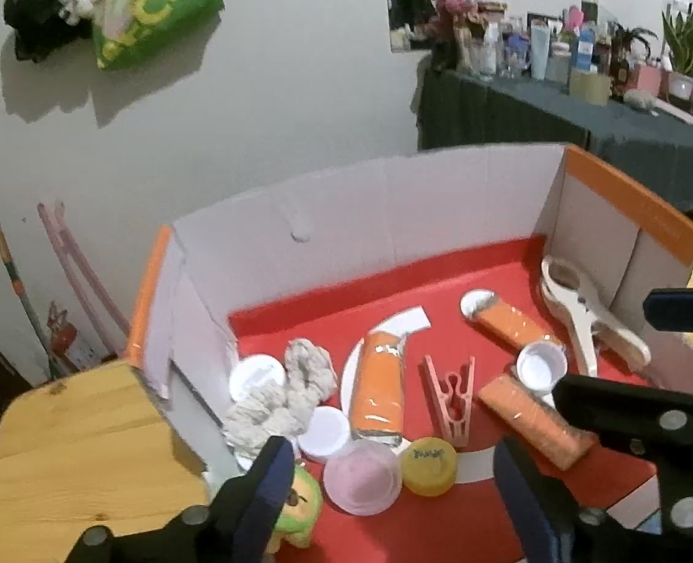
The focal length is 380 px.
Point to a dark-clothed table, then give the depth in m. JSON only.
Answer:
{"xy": [608, 115], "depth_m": 0.539}

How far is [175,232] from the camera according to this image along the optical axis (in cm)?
19.5

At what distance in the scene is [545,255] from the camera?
27.4 cm

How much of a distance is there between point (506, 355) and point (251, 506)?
0.19 meters

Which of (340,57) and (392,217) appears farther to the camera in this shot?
(340,57)

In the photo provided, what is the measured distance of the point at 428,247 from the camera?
0.829ft

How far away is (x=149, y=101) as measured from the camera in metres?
0.79

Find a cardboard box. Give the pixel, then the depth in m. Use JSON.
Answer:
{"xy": [367, 207], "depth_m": 0.225}

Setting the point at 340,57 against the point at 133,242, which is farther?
the point at 133,242

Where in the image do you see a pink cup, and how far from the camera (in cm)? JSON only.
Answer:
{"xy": [360, 479], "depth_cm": 16.4}

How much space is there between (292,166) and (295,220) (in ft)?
2.78

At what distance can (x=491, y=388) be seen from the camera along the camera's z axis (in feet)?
0.63

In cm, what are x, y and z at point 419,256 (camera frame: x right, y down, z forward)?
(4.9, -1.8, 25.5)

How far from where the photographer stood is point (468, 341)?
0.757ft

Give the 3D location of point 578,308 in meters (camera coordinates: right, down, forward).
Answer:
(0.150, 0.013, 0.211)

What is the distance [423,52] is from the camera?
0.89 m

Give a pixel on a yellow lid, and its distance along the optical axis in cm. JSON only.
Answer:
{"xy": [430, 464], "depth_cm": 15.7}

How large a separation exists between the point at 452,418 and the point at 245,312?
14.5cm

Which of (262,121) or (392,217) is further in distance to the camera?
(262,121)

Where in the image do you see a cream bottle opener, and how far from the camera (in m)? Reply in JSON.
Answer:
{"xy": [582, 318], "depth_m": 0.205}

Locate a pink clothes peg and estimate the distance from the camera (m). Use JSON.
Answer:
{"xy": [452, 404], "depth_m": 0.190}

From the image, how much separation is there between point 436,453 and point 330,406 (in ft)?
0.23

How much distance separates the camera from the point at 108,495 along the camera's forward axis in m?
0.18
